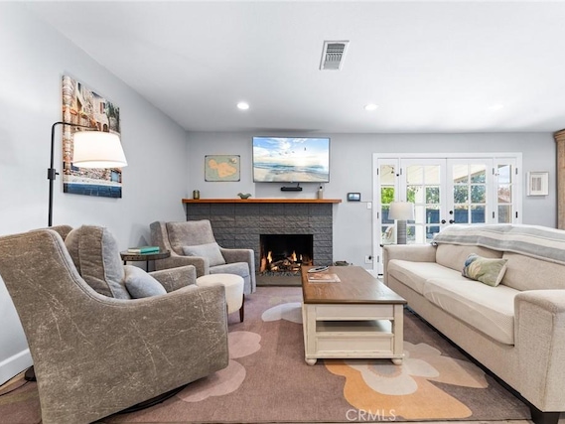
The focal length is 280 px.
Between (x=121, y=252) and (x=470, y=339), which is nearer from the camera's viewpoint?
(x=470, y=339)

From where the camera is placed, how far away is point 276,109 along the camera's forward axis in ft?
11.5

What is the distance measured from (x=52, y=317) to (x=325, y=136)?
3.98 meters

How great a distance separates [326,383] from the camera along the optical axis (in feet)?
5.22

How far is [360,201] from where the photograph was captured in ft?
14.7

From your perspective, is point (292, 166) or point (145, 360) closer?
point (145, 360)

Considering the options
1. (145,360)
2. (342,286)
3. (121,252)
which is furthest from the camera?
(121,252)

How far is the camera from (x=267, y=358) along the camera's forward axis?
74.4 inches

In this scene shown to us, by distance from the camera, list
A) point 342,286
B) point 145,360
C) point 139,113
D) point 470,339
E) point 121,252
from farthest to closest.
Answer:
1. point 139,113
2. point 121,252
3. point 342,286
4. point 470,339
5. point 145,360

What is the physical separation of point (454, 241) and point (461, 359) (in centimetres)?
142

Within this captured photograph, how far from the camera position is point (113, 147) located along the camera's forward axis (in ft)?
6.08

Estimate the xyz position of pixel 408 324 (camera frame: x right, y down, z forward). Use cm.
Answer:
(111, 98, 243)

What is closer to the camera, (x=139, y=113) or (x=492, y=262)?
(x=492, y=262)

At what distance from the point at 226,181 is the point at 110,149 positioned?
2682 mm

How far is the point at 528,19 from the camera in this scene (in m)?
1.78

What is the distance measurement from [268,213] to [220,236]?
0.79 m

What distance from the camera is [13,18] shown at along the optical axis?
177 cm

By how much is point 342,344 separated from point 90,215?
7.18 feet

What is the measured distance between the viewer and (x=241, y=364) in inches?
72.0

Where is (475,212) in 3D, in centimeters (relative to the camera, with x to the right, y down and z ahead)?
(307, 0, 437)

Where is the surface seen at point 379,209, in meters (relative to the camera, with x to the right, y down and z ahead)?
(1.57, -0.05, 4.48)

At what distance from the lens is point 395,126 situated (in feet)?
13.5

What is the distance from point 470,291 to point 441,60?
1.85 metres
